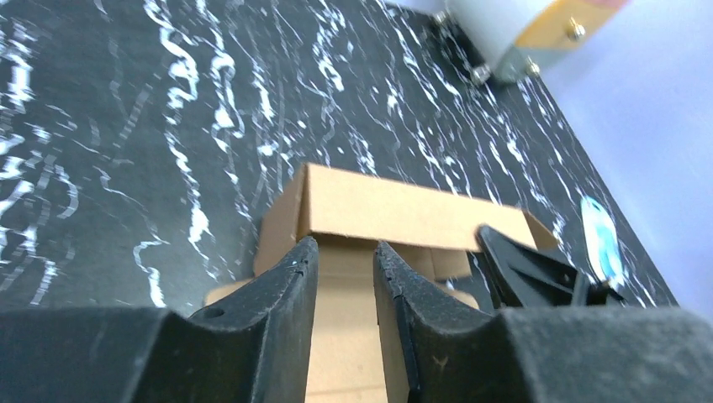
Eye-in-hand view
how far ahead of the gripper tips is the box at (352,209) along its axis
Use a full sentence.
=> The remaining forward travel before the fingers are even with the box at (352,209) is 7.1cm.
